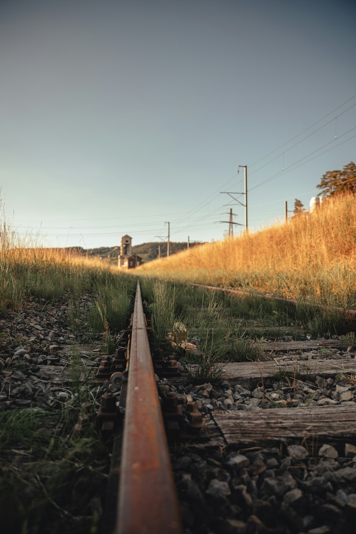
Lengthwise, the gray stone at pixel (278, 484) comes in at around 2.4 in.
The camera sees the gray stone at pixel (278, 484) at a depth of 22.5 in.
